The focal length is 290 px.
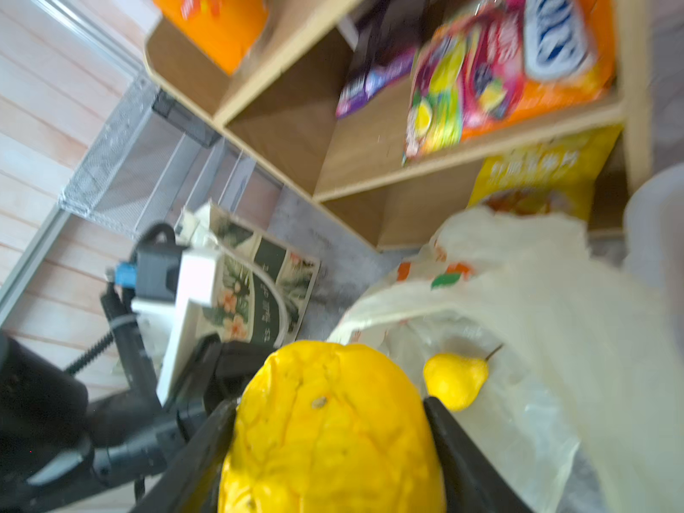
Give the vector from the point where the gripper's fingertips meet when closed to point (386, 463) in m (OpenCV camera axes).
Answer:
(0.018, -0.003, -0.025)

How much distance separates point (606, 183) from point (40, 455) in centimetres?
48.4

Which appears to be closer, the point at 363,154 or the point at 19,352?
the point at 19,352

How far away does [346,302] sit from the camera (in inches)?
20.33

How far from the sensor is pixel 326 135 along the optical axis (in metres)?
0.417

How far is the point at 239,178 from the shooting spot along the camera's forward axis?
29.27 inches

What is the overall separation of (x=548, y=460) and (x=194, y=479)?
32.7 centimetres

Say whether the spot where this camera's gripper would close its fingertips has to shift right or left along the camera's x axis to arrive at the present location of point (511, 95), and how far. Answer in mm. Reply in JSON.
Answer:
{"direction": "right", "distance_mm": 128}

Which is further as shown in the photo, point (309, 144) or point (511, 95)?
point (309, 144)

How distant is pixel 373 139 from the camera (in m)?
0.349

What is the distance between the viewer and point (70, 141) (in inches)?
23.11

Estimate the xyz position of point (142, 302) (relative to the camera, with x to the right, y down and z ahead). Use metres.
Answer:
(-0.121, 0.026, 0.166)

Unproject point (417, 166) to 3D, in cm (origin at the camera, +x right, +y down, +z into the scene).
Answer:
(7.1, -8.2, 27.9)

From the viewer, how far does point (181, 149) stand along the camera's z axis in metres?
0.627

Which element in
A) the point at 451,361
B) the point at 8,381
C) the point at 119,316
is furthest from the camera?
the point at 451,361

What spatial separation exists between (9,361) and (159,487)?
0.147 m

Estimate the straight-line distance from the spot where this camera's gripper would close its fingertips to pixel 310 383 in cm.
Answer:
2.1

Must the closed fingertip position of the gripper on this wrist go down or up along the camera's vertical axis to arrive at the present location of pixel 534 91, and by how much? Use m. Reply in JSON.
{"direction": "up", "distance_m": 0.155}

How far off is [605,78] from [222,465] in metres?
0.266

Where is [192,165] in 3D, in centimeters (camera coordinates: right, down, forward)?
(-36.3, -20.5, 66.7)

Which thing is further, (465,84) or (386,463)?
(465,84)

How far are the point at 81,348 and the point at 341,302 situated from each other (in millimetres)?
584

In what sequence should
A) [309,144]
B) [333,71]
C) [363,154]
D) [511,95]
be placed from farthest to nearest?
[333,71], [309,144], [363,154], [511,95]

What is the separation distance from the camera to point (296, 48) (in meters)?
0.199

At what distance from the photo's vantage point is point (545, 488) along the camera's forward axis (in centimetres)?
26.8

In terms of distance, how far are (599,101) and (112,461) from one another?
1.207ft

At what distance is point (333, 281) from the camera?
0.561m
